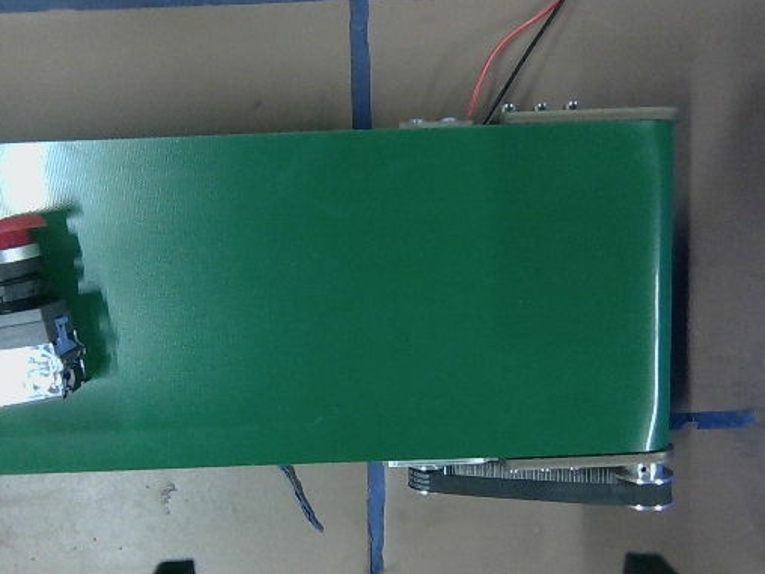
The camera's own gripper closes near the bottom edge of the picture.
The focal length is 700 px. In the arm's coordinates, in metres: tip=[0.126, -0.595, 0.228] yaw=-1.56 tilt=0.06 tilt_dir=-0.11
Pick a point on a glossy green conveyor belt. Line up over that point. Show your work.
Glossy green conveyor belt: pixel (449, 291)
Where the gripper would land: (378, 427)
Gap right in the picture ≈ 0.033 m
Gap up in the picture ≈ 0.062 m
Picture right, in the arm's axes = (cos(yaw), sin(yaw)) = (cos(-1.56), sin(-1.56)) = (0.011, -1.000)
Picture up, in the arm's axes = (-sin(yaw), cos(yaw)) = (1.000, 0.011)
Move = gap right · picture right + gap up · picture up = 0.033 · (0.011, -1.000) + 0.062 · (1.000, 0.011) = (0.062, -0.032) m
New position = tip + move = (0.126, -0.595) + (0.062, -0.032) = (0.188, -0.627) m
Length of the move = √(0.062² + (-0.032)²) = 0.070 m
Lined up before the move (within 0.02 m)? 0.070 ≥ 0.02, so no
